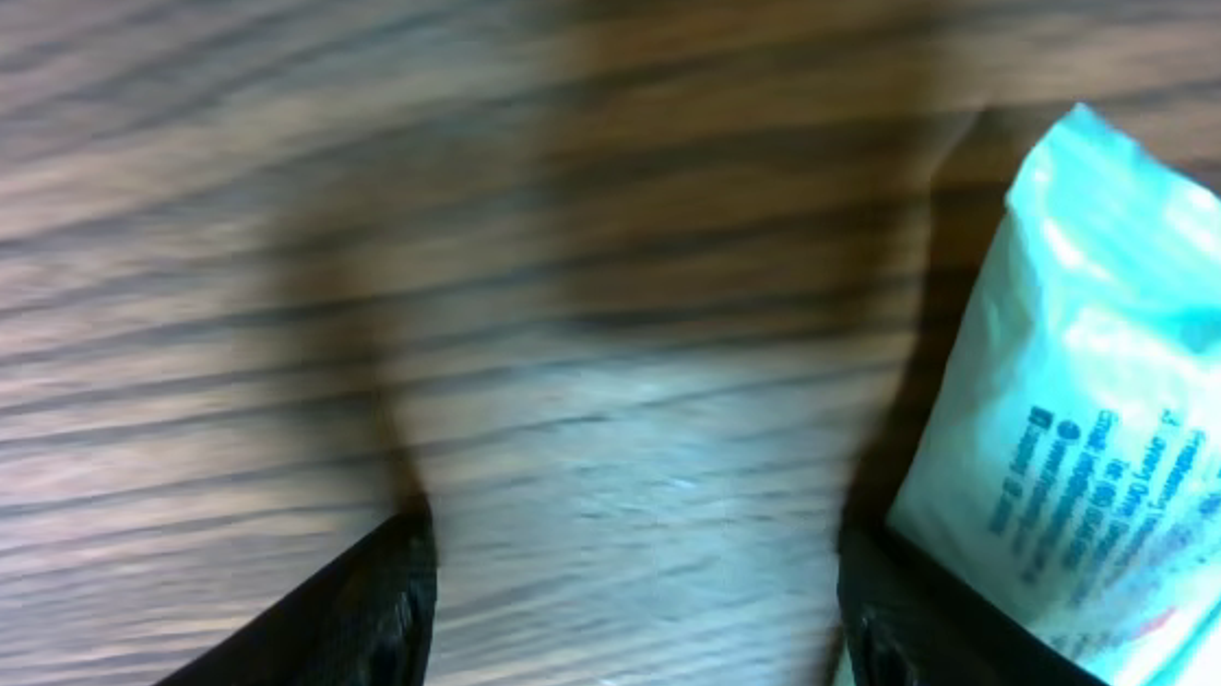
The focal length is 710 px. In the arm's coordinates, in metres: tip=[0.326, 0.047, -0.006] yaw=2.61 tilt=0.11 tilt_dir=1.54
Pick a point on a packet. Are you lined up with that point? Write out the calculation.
Packet: at (1123, 494)
Spot straight below the gripper: (642, 541)
Offset right in the picture ~ 0.052 m
Offset up in the picture ~ 0.019 m
Picture right, in the arm's axes = (cos(yaw), sin(yaw)) = (cos(2.61), sin(2.61)) = (-0.862, 0.507)
Picture up, in the arm's axes = (-sin(yaw), cos(yaw)) = (-0.507, -0.862)
Move = offset right * picture right + offset up * picture up = 0.052 * (-0.862, 0.507) + 0.019 * (-0.507, -0.862) = (-0.054, 0.010) m
Goal = tip + move = (0.326, 0.047) + (-0.054, 0.010) = (0.272, 0.057) m
Distance to move = sqrt((-0.054)**2 + 0.010**2) = 0.055 m
Lined up (within 0.02 m)? 0.055 >= 0.02, so no
